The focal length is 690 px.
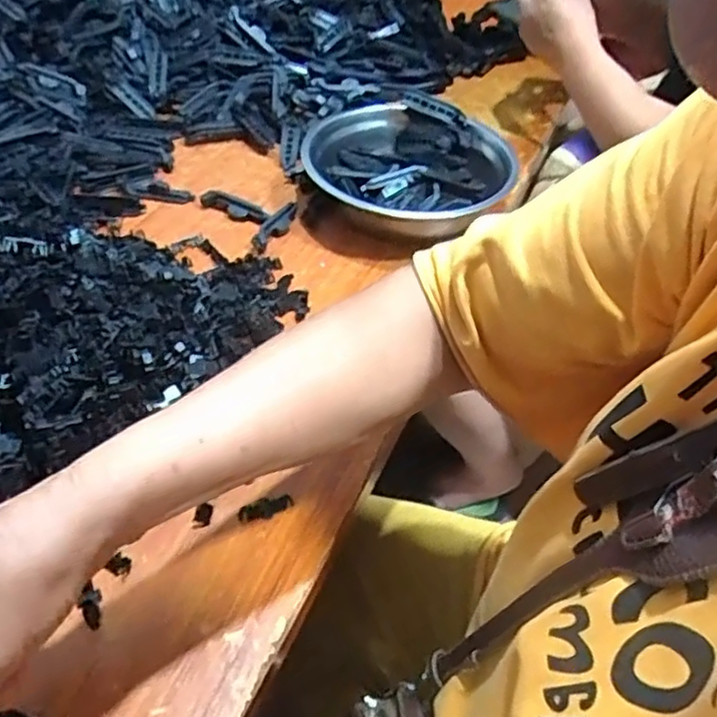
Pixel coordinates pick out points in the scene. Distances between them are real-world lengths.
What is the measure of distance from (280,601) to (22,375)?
0.209 meters

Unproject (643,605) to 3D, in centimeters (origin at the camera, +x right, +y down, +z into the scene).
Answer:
(11.0, 9.6, 26.6)

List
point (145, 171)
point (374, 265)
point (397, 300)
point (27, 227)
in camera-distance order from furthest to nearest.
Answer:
1. point (145, 171)
2. point (374, 265)
3. point (27, 227)
4. point (397, 300)

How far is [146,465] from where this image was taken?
0.303 meters

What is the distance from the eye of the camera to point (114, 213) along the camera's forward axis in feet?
2.166

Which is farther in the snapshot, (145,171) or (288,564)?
(145,171)

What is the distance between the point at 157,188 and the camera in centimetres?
70.2

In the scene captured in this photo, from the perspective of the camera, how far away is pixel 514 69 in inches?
38.66

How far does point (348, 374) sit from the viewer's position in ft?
1.173

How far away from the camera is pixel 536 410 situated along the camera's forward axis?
1.300 ft

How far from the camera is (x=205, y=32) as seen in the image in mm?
884

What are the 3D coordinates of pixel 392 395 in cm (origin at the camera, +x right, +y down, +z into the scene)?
(1.8, 2.0, 36.6)

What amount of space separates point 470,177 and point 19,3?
2.024 ft

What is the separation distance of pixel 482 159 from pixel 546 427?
410 mm

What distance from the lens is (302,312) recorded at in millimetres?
588

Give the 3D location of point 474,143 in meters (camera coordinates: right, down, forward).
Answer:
(0.124, -0.230, 0.738)

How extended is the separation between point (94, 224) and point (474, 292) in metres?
0.433

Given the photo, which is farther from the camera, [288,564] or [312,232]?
[312,232]

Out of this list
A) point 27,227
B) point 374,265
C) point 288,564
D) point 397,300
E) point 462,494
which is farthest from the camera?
point 462,494

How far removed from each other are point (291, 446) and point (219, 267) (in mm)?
308

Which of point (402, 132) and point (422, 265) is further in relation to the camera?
point (402, 132)

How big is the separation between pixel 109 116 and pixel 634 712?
0.758m

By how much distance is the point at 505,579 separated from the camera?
14.83 inches
